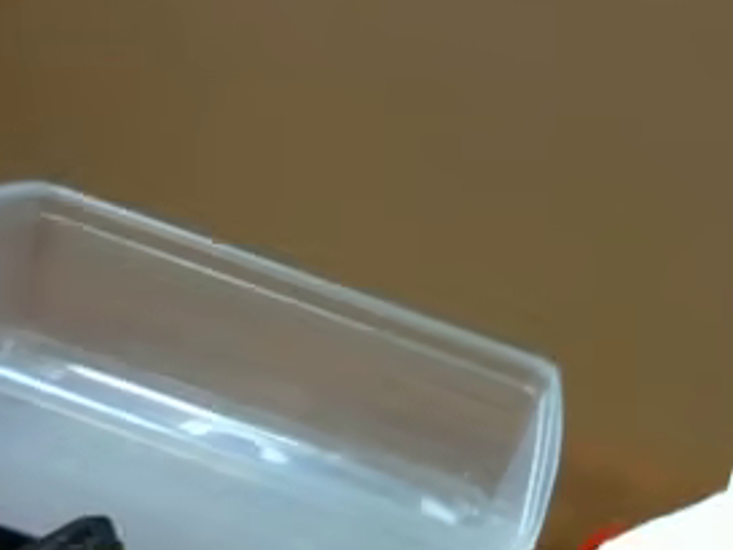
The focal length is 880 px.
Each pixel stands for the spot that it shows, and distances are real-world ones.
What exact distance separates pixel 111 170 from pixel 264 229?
11.5 cm

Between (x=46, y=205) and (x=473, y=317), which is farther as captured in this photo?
(x=473, y=317)

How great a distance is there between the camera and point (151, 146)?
651 mm

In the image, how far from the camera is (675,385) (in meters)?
0.604

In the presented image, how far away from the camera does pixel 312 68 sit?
1.971 ft

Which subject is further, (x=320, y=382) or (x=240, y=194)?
(x=240, y=194)

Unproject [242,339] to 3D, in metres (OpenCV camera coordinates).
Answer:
(-0.066, 0.036, 0.512)

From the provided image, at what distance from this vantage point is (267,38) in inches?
23.71

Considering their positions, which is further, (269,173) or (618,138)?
(269,173)

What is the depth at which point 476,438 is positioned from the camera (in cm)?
49.1

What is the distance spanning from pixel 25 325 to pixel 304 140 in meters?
0.205

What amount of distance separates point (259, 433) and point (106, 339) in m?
0.101

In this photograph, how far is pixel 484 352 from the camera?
0.470 metres

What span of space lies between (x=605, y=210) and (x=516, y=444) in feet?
0.608

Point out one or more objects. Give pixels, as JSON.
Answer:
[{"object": "clear tub", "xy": [154, 403]}]

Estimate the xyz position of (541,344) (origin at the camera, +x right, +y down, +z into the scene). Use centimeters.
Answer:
(12.6, 5.1, 62.1)

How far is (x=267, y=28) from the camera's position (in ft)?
1.969

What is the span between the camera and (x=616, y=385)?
61.6 cm
